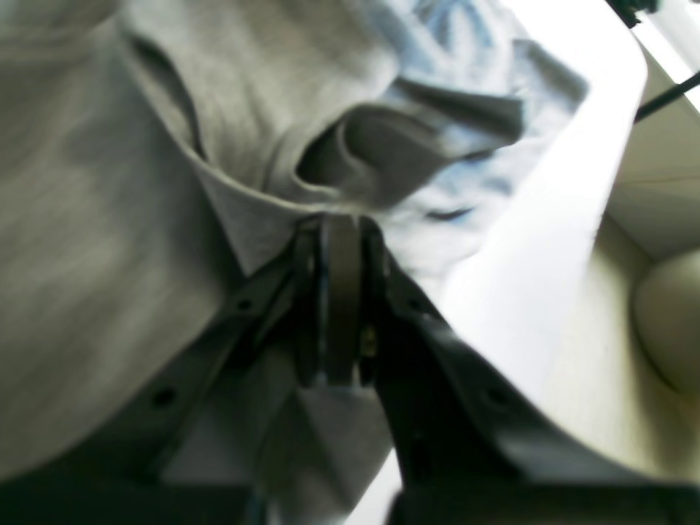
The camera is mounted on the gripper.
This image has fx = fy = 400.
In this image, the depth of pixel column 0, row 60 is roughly 13.0 cm.
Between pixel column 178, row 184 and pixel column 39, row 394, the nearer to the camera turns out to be pixel column 39, row 394.
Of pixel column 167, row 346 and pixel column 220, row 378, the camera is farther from pixel column 167, row 346.
